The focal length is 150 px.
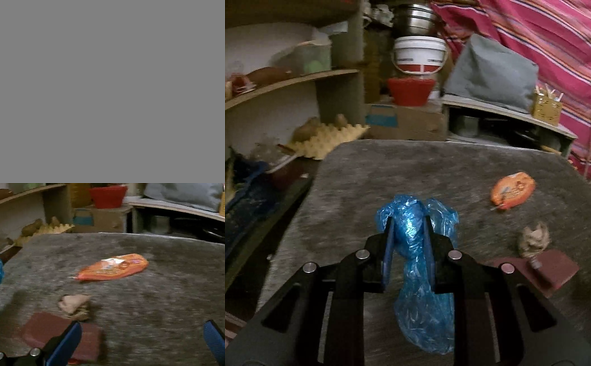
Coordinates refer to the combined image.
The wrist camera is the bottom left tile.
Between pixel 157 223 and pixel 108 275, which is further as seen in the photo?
pixel 157 223

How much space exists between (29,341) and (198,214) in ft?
2.540

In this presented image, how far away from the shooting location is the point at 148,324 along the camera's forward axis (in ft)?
0.640

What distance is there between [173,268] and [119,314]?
16.2 centimetres

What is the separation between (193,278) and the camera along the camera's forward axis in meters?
0.262

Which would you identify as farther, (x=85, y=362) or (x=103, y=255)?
(x=103, y=255)

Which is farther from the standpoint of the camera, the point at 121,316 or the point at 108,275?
the point at 108,275

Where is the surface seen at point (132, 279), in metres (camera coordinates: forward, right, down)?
(0.281, 0.039, 0.010)

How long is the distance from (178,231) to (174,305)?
793 millimetres

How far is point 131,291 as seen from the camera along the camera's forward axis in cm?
25.5

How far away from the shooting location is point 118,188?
0.723m

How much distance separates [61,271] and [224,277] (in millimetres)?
363

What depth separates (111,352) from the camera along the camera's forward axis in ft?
0.549

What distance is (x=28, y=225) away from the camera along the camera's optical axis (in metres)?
0.763

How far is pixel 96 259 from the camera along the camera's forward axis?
358 mm

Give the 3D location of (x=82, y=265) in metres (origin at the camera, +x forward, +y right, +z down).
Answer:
(0.342, -0.070, -0.021)

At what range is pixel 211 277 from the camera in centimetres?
25.9
